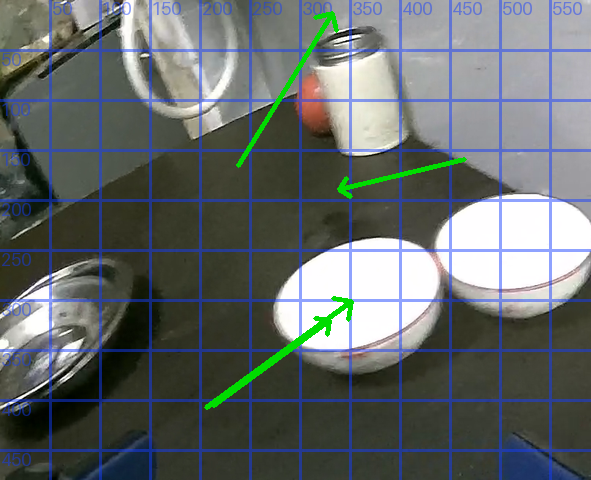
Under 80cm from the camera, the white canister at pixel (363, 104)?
yes
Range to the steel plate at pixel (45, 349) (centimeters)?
Depth: 38.9cm.
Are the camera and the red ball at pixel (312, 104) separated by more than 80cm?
no
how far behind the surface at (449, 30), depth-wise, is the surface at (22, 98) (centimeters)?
Around 76.2cm, I think.
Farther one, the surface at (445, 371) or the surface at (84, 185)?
The more distant is the surface at (84, 185).
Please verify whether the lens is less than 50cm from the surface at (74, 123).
no
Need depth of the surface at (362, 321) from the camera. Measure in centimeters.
About 26.0cm from the camera.
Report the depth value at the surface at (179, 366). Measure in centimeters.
It's 33.4cm away.
